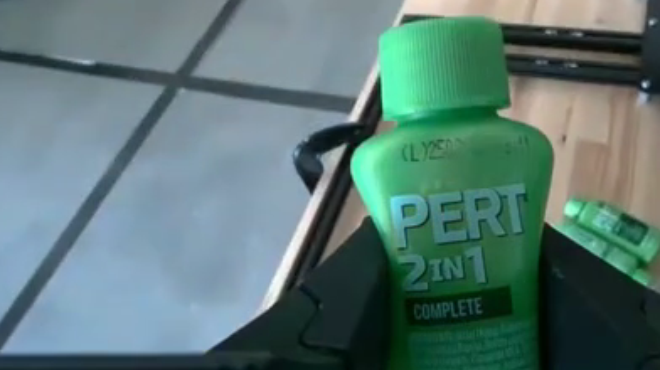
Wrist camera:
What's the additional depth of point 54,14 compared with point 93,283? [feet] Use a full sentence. Point 54,14 sits deeper in the scene than point 93,283, by 3.6 feet.
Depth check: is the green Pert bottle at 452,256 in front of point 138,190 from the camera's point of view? Yes.
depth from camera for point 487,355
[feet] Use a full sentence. Point 487,355 sits 0.3 feet from the camera.
